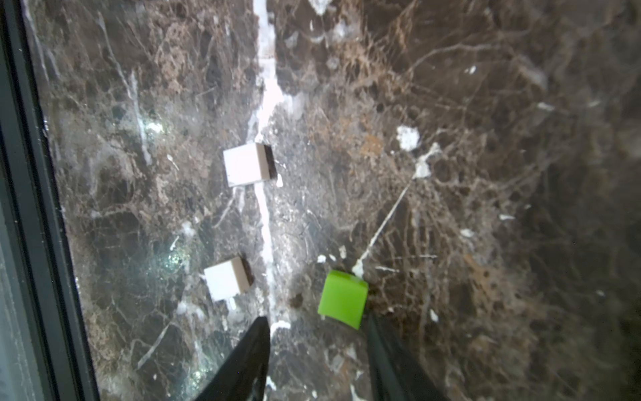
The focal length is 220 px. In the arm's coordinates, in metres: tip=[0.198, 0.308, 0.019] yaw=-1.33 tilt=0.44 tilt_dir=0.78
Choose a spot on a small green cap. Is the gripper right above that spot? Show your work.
Small green cap: at (344, 297)
Spot straight below the gripper: (326, 313)
Offset right in the image ≈ 0.009 m
Offset up in the image ≈ 0.012 m
Image right, in the arm's axes = (cos(yaw), sin(yaw)) = (cos(-1.33), sin(-1.33)) = (0.238, -0.971)
Image up, in the arm's axes = (-sin(yaw), cos(yaw)) = (0.971, 0.238)
Move = offset right · image right + offset up · image up = 0.009 · (0.238, -0.971) + 0.012 · (0.971, 0.238) = (0.014, -0.006) m
Goal = tip + move = (0.198, 0.308) + (0.014, -0.006) = (0.212, 0.302) m
Distance to move = √(0.014² + (-0.006)²) = 0.015 m
Lined up (within 0.02 m)? 0.015 < 0.02, so yes
